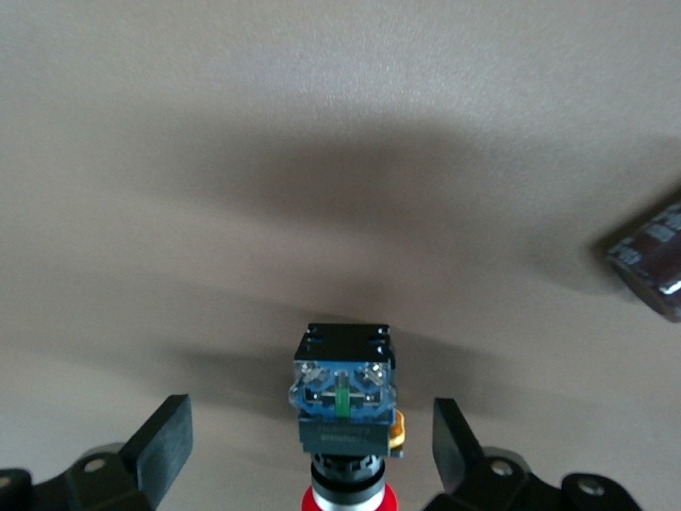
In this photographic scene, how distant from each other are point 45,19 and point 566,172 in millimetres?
182

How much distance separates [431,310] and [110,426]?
15.6 centimetres

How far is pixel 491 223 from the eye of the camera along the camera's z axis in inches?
5.66

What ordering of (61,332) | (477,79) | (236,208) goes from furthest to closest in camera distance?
1. (61,332)
2. (236,208)
3. (477,79)

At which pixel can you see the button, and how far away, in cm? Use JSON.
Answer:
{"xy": [343, 399], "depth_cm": 13.7}

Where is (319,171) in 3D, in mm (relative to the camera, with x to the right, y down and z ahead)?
(-8, -30, 144)

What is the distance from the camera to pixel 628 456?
166mm

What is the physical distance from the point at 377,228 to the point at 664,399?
0.130m

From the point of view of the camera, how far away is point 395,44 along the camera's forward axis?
0.130 metres

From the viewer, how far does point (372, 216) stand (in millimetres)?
147

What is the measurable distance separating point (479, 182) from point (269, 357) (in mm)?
105

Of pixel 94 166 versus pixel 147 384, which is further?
pixel 147 384

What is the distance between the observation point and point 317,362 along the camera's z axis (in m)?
0.137

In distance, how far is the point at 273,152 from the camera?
14.4cm

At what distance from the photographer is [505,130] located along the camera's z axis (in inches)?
5.29

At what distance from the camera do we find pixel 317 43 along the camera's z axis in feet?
0.433

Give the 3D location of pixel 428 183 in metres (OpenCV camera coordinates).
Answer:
(0.029, -0.025, 0.142)

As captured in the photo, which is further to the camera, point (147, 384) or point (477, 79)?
point (147, 384)
